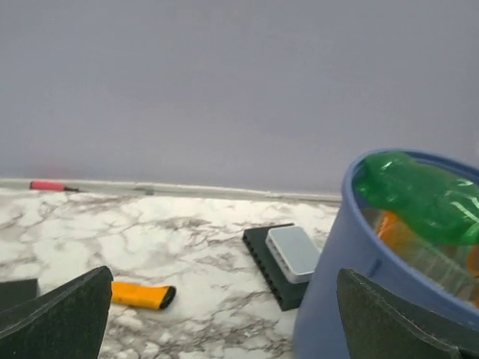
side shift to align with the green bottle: 17.7 cm right.
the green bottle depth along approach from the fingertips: 13.0 cm.
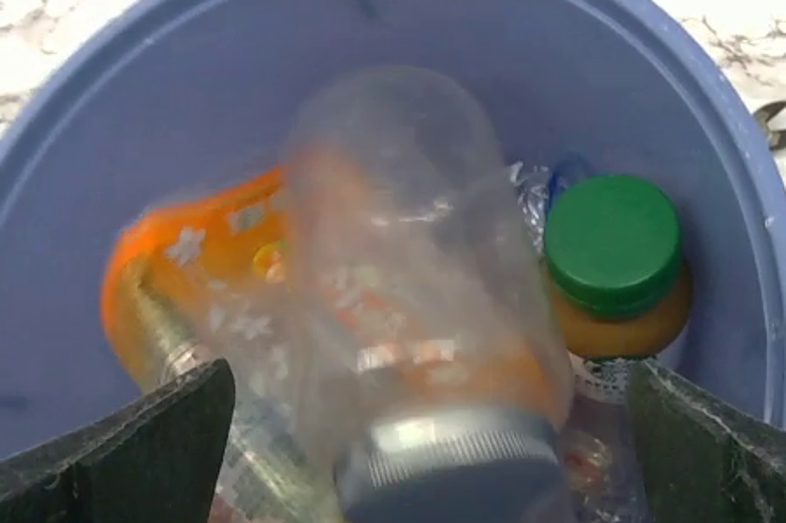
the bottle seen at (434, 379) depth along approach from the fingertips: 0.6 cm.
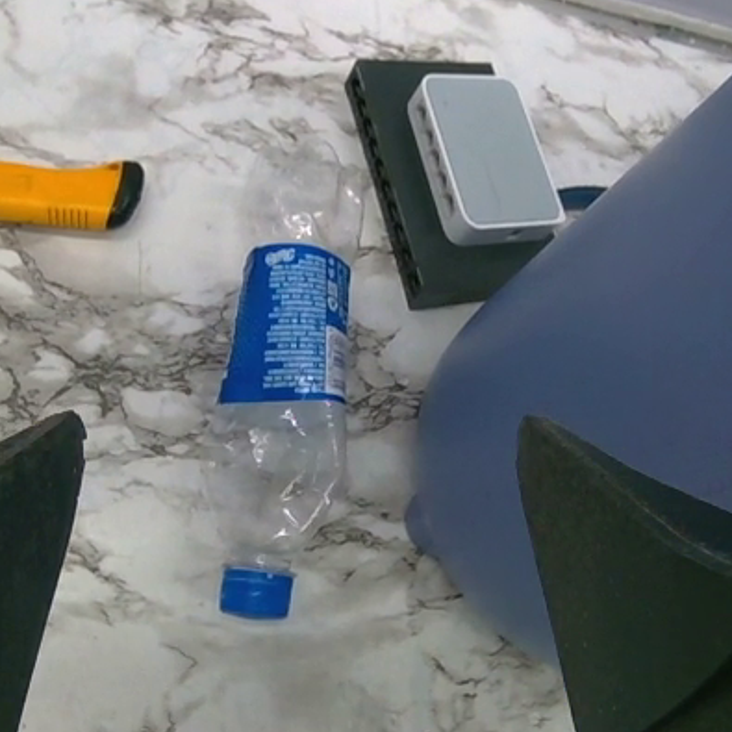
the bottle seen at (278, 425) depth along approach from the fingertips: 10.1 cm.
